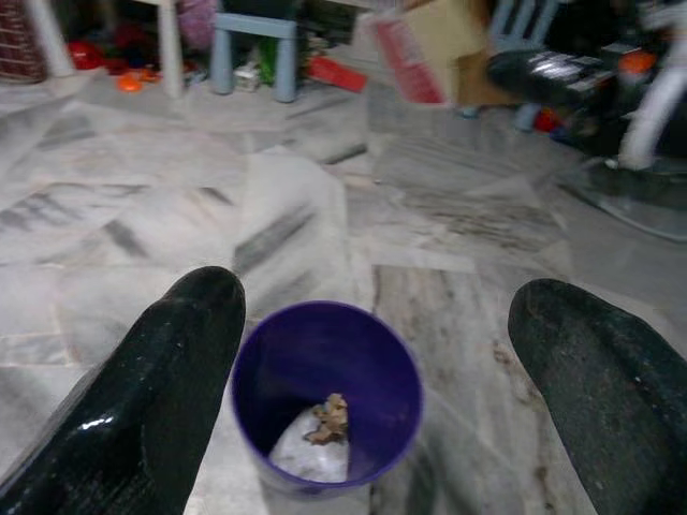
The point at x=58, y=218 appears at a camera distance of 112.6 centimetres.
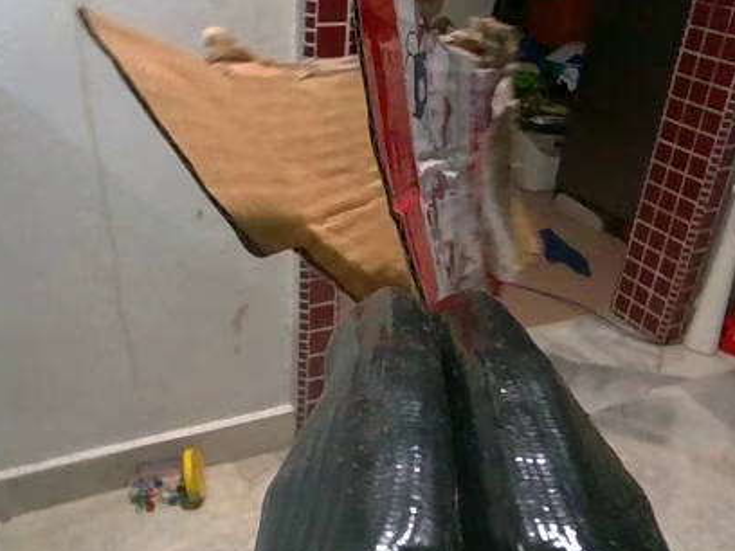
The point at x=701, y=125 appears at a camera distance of 156.6 centimetres.
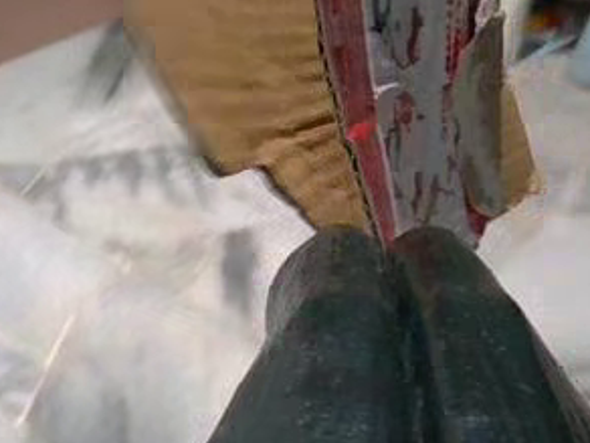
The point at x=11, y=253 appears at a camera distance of 117.9 centimetres.
